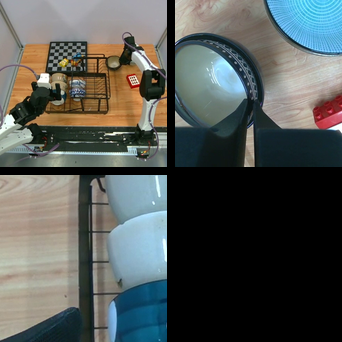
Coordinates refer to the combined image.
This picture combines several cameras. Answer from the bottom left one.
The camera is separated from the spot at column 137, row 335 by 239 mm.
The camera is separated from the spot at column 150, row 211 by 281 mm.
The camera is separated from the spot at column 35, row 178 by 447 mm.
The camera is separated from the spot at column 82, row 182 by 352 mm.
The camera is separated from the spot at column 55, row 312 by 379 mm.
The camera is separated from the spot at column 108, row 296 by 371 mm.
